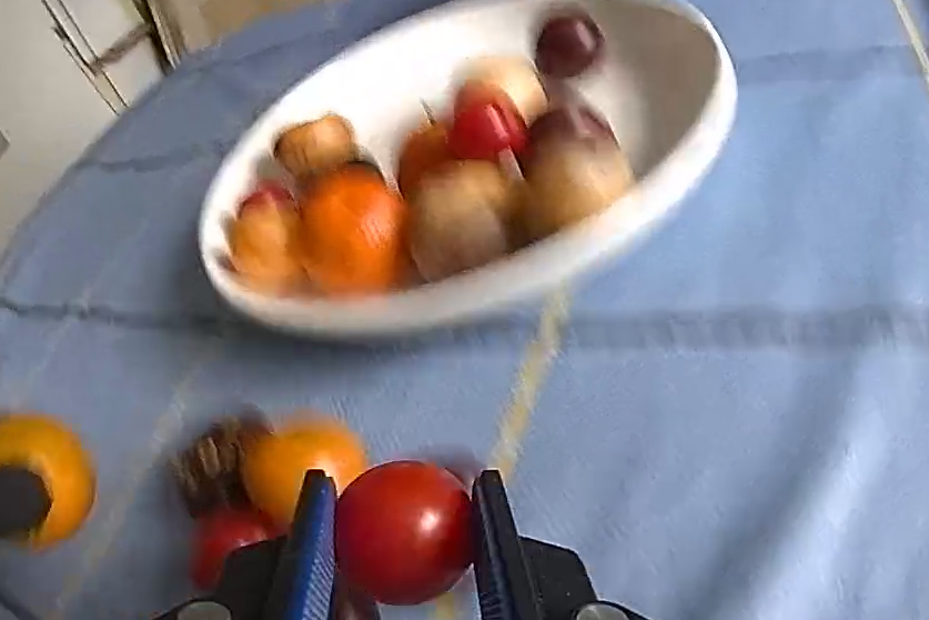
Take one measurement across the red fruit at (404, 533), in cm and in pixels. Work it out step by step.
Real size ≈ 2.7 cm
Endpoints: (404, 460), (404, 605)
Size in pixels = 605 - 460 = 145 px
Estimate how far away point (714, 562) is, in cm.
15.7
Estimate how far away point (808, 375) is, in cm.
17.9
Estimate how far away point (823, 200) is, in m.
0.22
